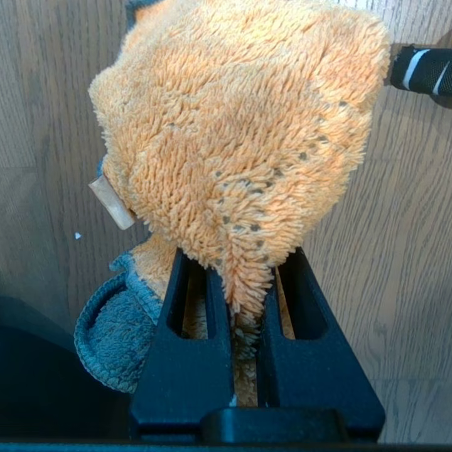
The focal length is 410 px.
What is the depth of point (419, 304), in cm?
48.5
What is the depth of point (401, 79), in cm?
32.8
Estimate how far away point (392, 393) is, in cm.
55.0
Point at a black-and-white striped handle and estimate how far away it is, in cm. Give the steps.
Location: (432, 71)
Opposite edges: (443, 95), (446, 49)
Size in the image = √((446 − 443)² + (95 − 49)²) = 46 px
True size ≈ 3.3 cm
Distance = focal length × true size / size in the image = 410 × 3.3 / 46 = 29.4 cm
